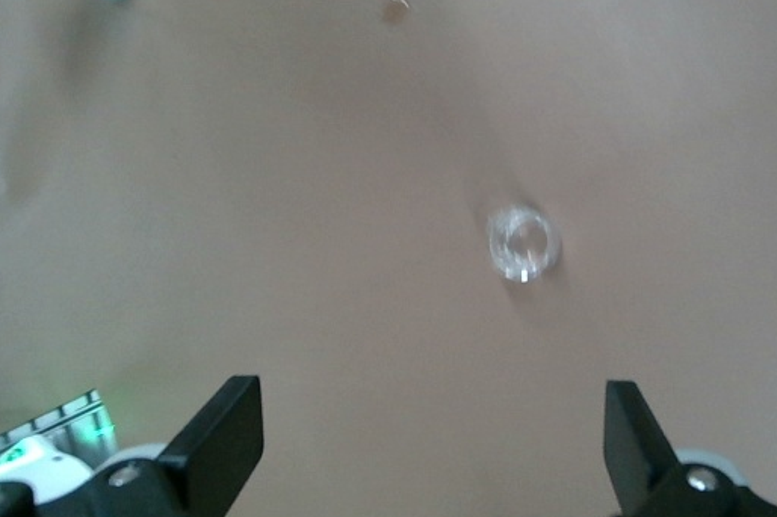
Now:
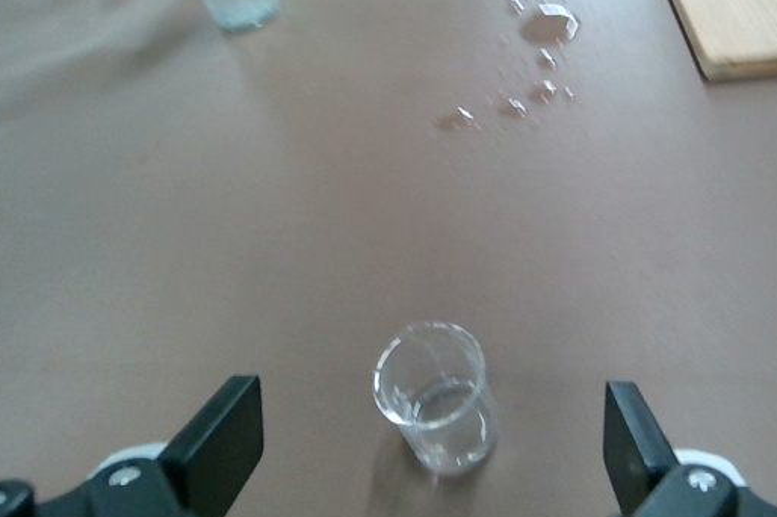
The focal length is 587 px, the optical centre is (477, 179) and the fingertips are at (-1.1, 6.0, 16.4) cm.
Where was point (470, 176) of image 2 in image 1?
[439, 58]
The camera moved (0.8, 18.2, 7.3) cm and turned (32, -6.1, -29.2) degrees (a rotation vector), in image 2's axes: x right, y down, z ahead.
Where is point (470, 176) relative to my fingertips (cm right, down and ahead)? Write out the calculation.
In image 1: (439, 58)
Lens distortion: small
With the camera's turn undone = (439, 58) rotated by (-32, 6.1, 29.2) degrees = (480, 395)
Shift in y = 395 - 176 = 219 px
Pixels from centre = 395 - 179 = 216 px
Depth = (focal length * move down - pixels from centre * move ahead) / shift = (587 * 18.2 - 216 * 7.3) / 219 = (10683.4 - 1576.8) / 219 = 9106.6 / 219 = 41.6 cm
Right of the camera = (x - centre x) * depth / focal length = (470 - 477) * 41.6 / 587 = -0.5 cm
Down from the camera = (y - centre y) * depth / focal length = (176 - 179) * 41.6 / 587 = -0.2 cm
Offset = (right, down, depth) - fingertips = (-0.5, -0.2, 41.6) - (-1.1, 6.0, 16.4) = (0.6, -6.2, 25.2) cm
Is that point where the fingertips would close? no
